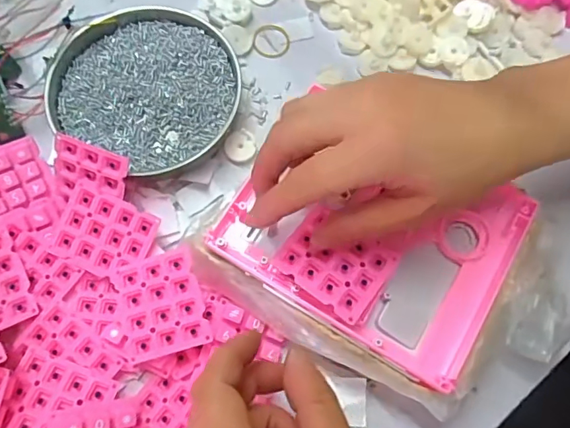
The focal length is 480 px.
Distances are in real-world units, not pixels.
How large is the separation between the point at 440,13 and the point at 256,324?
27.9 centimetres

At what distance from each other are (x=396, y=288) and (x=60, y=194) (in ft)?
0.760

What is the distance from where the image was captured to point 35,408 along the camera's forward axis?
0.864 feet

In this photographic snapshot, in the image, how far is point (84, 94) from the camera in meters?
0.344

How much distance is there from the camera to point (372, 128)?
8.79 inches

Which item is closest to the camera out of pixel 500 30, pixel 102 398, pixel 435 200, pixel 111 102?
pixel 435 200

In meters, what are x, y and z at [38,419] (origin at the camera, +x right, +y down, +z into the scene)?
(-0.137, 0.114, 0.260)

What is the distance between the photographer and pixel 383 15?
0.382 m

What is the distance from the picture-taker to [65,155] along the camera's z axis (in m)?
0.303

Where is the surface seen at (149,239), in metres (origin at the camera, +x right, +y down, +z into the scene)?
(-0.088, 0.016, 0.306)

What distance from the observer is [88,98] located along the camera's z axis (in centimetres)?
34.4

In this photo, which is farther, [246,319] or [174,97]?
[174,97]

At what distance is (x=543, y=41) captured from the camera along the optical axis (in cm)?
38.8

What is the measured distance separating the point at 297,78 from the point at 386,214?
0.171 metres

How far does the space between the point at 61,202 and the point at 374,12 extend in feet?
0.906

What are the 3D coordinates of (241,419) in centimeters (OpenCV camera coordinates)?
(-1.8, 8.3, 19.1)

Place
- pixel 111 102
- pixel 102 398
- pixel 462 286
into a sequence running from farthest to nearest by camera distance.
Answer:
pixel 111 102 → pixel 462 286 → pixel 102 398

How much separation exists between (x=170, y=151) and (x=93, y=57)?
3.78 inches

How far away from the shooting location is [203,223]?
0.307m

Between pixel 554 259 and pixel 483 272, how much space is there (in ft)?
0.249

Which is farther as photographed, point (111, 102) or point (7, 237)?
point (111, 102)

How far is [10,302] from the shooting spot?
28.6 cm

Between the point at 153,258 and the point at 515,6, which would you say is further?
the point at 515,6
